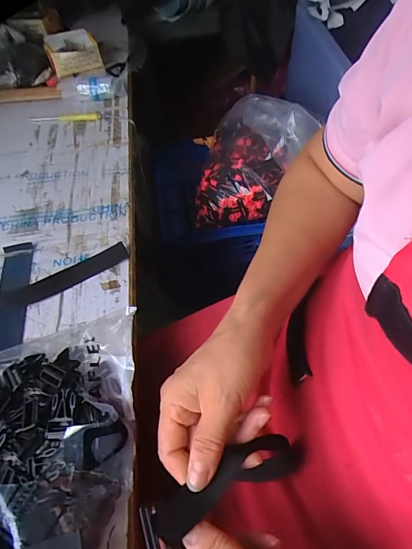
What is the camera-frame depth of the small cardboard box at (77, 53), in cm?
76.9
